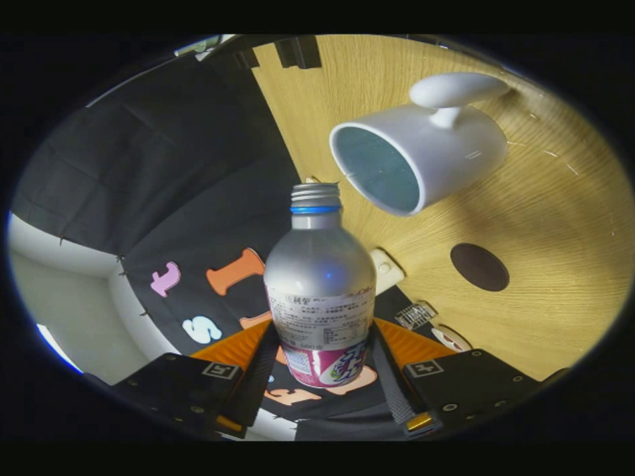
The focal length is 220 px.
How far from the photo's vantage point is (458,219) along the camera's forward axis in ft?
0.542

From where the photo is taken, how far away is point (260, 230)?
771 millimetres

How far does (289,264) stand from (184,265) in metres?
0.828

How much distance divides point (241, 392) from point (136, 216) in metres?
0.855

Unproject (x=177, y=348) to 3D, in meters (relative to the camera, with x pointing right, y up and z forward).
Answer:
(-0.636, -0.564, 0.711)

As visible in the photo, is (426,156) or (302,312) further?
(302,312)

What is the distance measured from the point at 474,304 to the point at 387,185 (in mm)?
238

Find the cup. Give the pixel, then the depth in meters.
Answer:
[423,155], 0.067 meters

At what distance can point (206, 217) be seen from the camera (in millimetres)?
706

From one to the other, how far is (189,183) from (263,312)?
58.9cm

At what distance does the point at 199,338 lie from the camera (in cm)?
72.1

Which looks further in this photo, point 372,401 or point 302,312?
point 372,401

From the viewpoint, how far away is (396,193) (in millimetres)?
107

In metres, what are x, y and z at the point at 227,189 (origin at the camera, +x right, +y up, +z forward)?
(-0.303, 0.189, 0.674)

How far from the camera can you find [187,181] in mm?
605

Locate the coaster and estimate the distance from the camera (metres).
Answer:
(479, 266), 0.172 metres

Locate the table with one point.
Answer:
[557,217]

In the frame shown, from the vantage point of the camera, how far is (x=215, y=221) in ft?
2.371

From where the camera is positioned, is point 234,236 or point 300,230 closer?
point 300,230

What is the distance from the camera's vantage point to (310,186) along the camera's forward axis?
105mm

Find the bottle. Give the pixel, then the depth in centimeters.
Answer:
(319, 291), 9.6 centimeters
